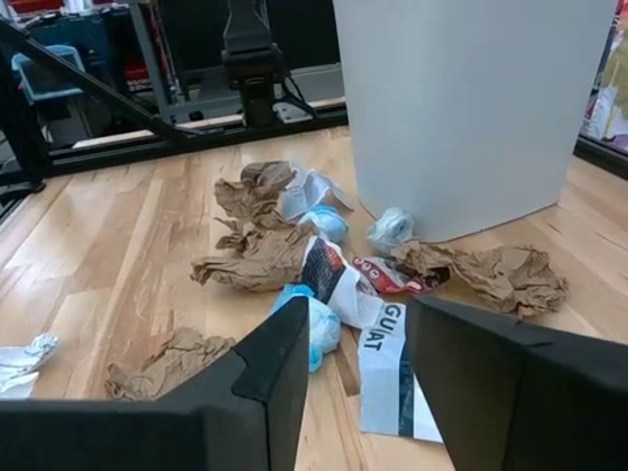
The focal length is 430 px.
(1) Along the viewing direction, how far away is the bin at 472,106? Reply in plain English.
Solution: Maybe 12.8 inches.
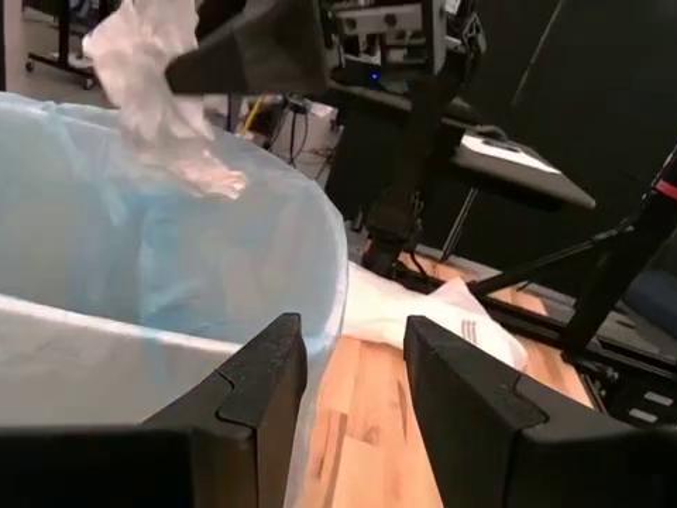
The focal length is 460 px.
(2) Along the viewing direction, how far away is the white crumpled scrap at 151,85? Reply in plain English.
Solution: Maybe 8.0 inches.
